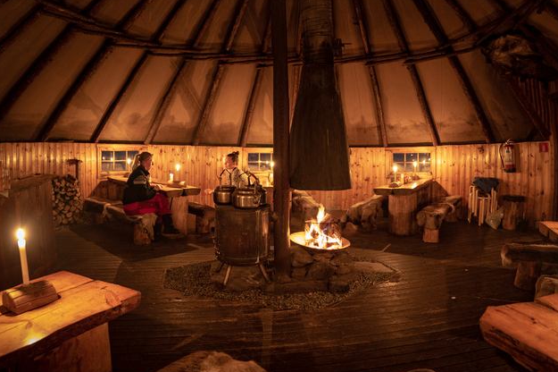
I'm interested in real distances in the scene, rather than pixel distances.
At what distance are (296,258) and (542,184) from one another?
670 centimetres

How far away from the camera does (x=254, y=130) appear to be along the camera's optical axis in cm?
1137

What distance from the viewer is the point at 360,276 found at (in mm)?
5431

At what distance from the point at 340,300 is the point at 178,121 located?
7.62 metres

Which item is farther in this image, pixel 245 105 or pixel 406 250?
pixel 245 105

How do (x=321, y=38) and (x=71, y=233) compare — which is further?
(x=71, y=233)

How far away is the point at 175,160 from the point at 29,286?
860 cm

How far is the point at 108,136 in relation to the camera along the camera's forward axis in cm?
1008

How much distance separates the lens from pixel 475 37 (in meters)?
7.55

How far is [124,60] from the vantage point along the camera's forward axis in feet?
27.9

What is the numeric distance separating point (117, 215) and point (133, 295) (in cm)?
606

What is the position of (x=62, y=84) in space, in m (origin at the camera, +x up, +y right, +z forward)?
(2.21, -4.72, 8.30)

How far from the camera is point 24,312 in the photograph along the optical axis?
7.82 ft

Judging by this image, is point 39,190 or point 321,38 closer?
point 321,38

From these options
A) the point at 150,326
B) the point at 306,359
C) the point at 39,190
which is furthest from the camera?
the point at 39,190

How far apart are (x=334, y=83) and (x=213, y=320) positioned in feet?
10.5

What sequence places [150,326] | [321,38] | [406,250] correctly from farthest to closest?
[406,250] → [321,38] → [150,326]

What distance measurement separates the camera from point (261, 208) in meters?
4.78

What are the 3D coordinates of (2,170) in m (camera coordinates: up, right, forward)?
(0.18, -3.31, 4.53)

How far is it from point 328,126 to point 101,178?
25.2 ft

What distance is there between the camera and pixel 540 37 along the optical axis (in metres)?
6.49

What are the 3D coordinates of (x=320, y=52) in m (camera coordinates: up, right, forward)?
(1.70, 0.53, 4.74)

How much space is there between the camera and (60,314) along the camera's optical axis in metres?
2.35
